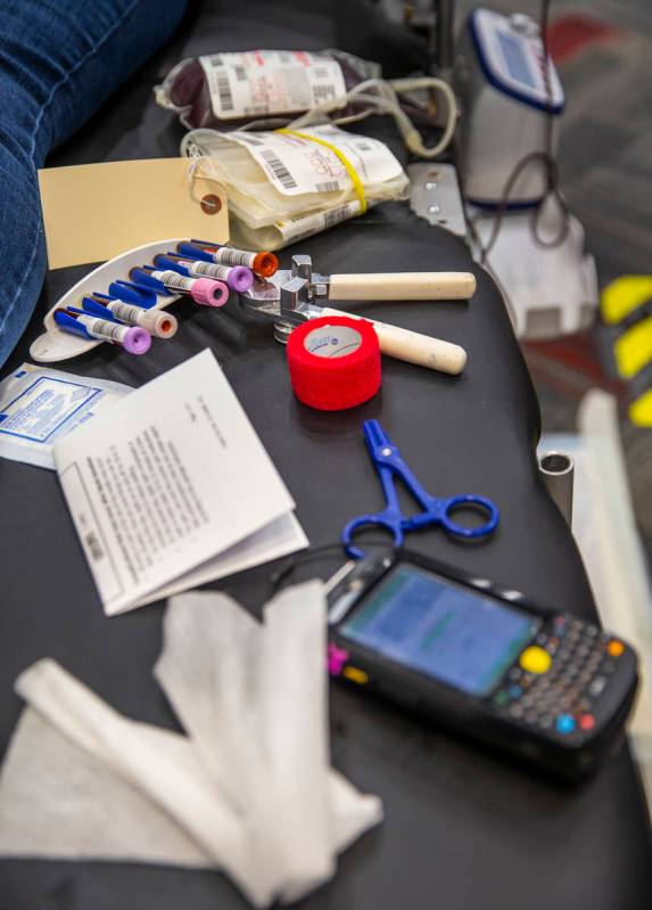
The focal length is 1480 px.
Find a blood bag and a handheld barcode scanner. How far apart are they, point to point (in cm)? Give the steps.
Blood bag: pixel (260, 87), depth ≈ 104.5 cm
Handheld barcode scanner: pixel (483, 660), depth ≈ 64.1 cm
Difference across the image ≈ 36.7 cm
Depth difference = 104.5 - 64.1 = 40.4 cm
Straight-line distance = sqrt(difference across the image^2 + depth difference^2) = sqrt(36.7^2 + 40.4^2) = 54.6 cm
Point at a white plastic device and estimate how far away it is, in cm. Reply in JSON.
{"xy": [504, 106], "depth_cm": 125.8}
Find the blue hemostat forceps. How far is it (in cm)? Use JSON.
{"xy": [424, 499], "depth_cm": 73.7}
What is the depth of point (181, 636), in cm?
67.4
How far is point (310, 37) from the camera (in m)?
1.231
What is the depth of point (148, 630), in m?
0.701
